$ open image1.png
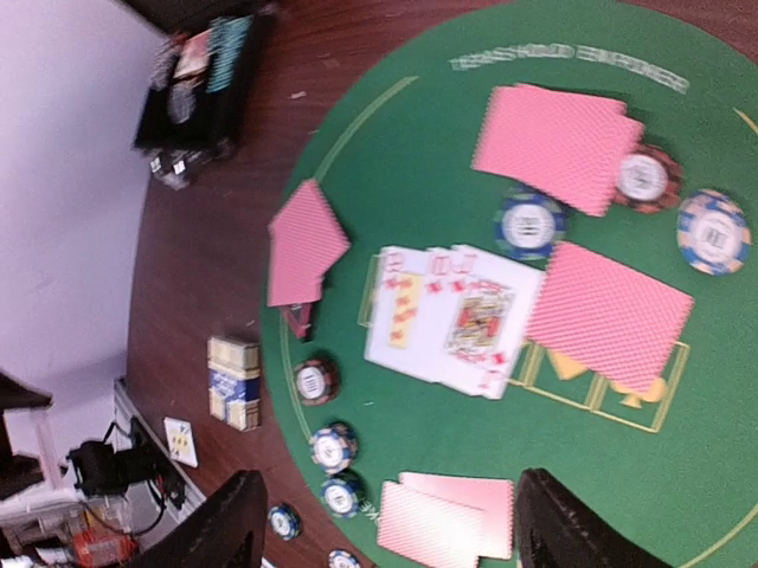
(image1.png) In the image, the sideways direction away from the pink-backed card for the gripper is left.
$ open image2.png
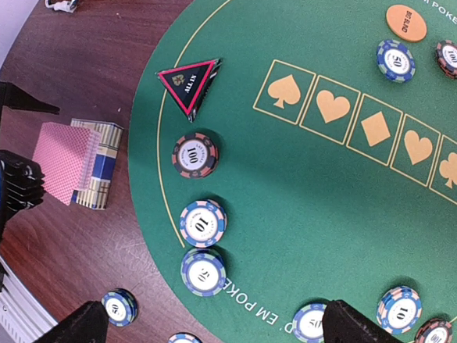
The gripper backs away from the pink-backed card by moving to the right.
